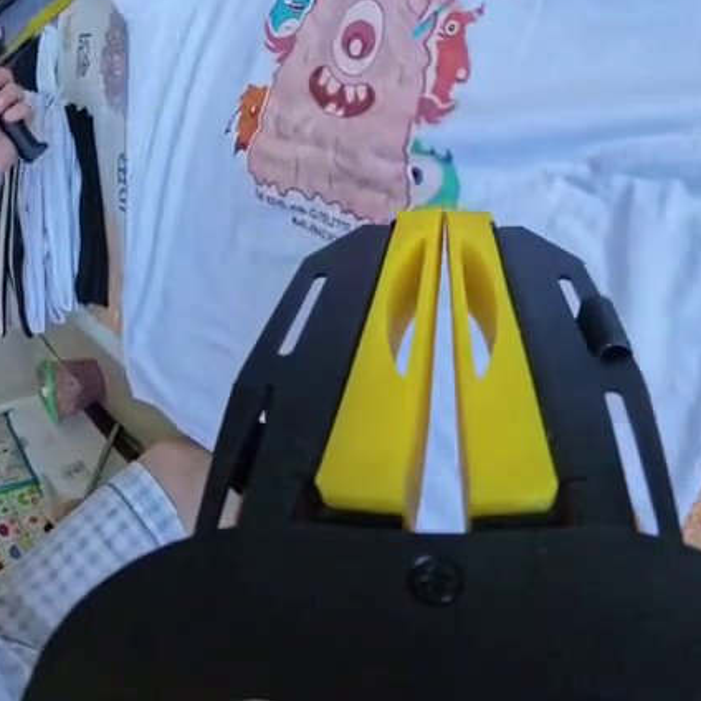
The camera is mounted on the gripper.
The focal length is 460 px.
> How far into the scene is pixel column 212, row 219, counting from the camera, in centimeters? No need to be exact. Reply in plain English.
It's about 42 centimeters away.
> closer to camera: pixel column 557, row 192 or pixel column 498, row 443? Reply in plain English.
Should be pixel column 498, row 443.
> Which is nearer to the camera, would you say: pixel column 343, row 265 or pixel column 397, row 199? Reply in plain English.
That's pixel column 343, row 265.
> Is it more than 58 centimeters from the camera to pixel column 463, row 139?
no
> depth from camera for pixel column 83, row 391
Use centimeters. No need to be exact. Reply in plain English.
About 206 centimeters.
